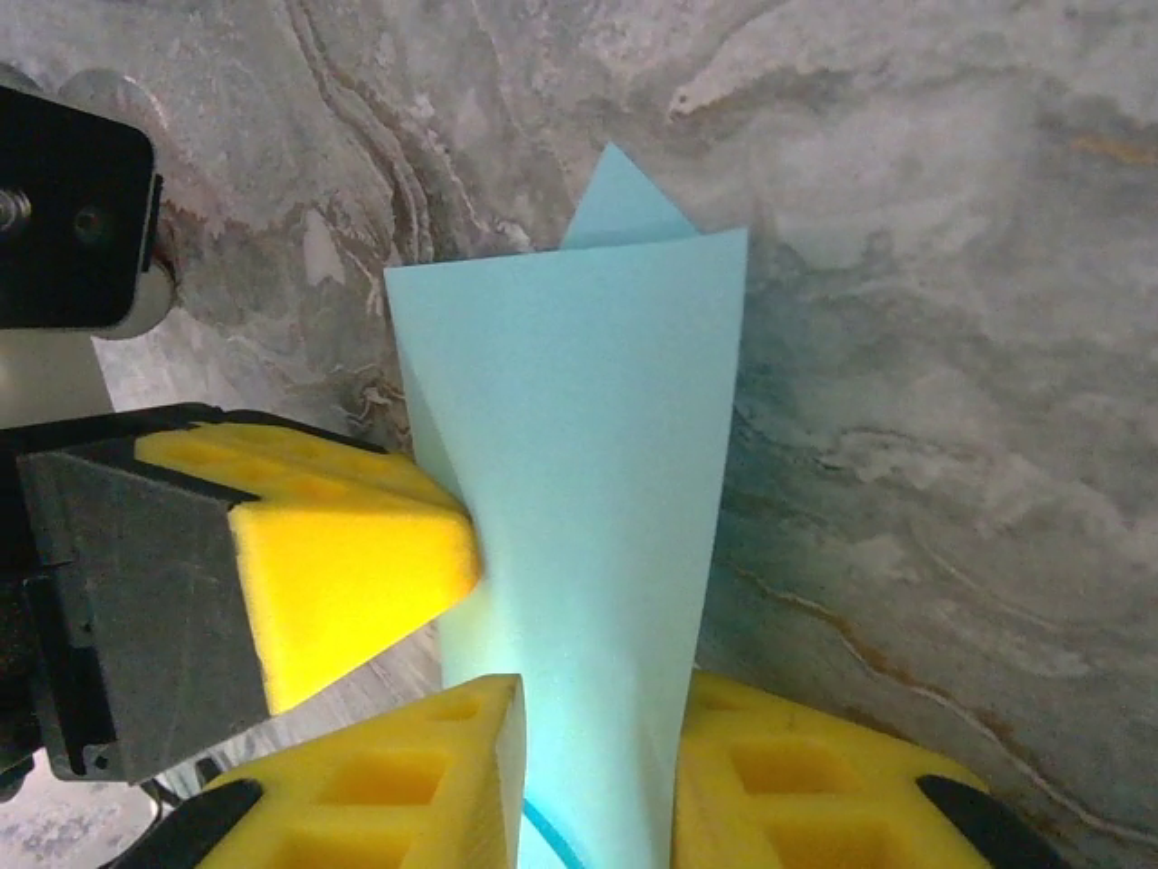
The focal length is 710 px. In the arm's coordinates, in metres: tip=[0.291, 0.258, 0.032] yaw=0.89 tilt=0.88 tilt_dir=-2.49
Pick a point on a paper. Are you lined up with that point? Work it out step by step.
Paper: pixel (569, 375)
Where the gripper would land if lowered vertically: (640, 675)
Error right in the image ≈ -0.017 m
Error up in the image ≈ 0.040 m
Image right, in the arm's axes = (cos(yaw), sin(yaw)) = (cos(0.89), sin(0.89)) = (0.629, 0.777)
Image up, in the arm's axes = (-sin(yaw), cos(yaw)) = (-0.777, 0.629)
Move = error right × image right + error up × image up = -0.017 × (0.629, 0.777) + 0.040 × (-0.777, 0.629) = (-0.042, 0.012) m
Goal = tip + move = (0.291, 0.258) + (-0.042, 0.012) = (0.249, 0.270) m
Distance to move = √((-0.042)² + 0.012²) = 0.044 m
Lined up (within 0.02 m)? 0.044 ≥ 0.02, so no
